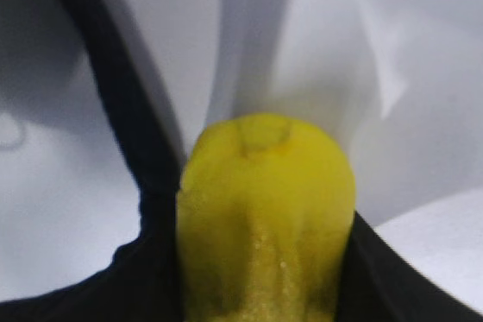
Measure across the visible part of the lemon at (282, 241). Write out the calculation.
Real size: about 3.9 cm
Endpoints: (177, 241), (346, 241)
Size in the image = 346 - 177 = 169 px
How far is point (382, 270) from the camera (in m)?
0.085
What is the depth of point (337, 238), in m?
0.093
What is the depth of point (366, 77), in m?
0.101
